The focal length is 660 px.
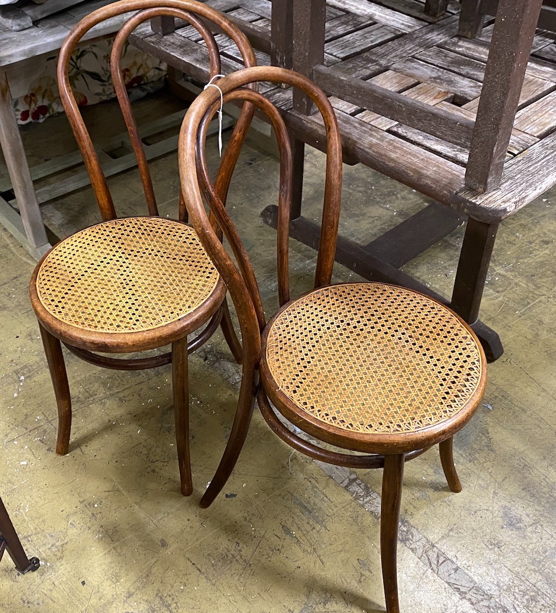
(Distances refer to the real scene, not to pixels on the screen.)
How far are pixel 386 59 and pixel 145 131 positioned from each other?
1290 mm

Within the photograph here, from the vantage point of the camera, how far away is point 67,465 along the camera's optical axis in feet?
5.42

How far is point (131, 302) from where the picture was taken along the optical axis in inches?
55.1

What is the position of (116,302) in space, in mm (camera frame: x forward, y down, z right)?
(1400, -9, -342)

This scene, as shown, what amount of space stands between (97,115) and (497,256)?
1.90m

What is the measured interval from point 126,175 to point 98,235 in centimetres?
118

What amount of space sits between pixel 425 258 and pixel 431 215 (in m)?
0.15

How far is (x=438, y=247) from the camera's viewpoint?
7.65 feet

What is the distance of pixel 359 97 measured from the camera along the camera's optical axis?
1.53 metres

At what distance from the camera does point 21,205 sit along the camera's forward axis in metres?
2.18

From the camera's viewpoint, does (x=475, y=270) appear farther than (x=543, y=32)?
No

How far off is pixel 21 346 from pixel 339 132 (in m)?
1.15

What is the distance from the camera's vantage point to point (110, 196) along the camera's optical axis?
1.59 meters

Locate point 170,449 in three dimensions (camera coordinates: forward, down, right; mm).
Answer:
(1703, 369, -276)

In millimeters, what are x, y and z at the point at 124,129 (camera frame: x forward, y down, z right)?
(2956, -787, -683)

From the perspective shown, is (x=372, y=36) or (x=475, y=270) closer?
(x=475, y=270)

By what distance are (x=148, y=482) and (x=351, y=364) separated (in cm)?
66

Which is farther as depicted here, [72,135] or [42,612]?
[72,135]

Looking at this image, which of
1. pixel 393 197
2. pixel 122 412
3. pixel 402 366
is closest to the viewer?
pixel 402 366

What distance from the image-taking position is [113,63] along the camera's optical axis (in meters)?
1.58

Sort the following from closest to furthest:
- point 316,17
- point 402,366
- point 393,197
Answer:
1. point 402,366
2. point 316,17
3. point 393,197

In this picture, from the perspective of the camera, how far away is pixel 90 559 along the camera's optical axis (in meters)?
1.46

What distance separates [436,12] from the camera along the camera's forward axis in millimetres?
2030
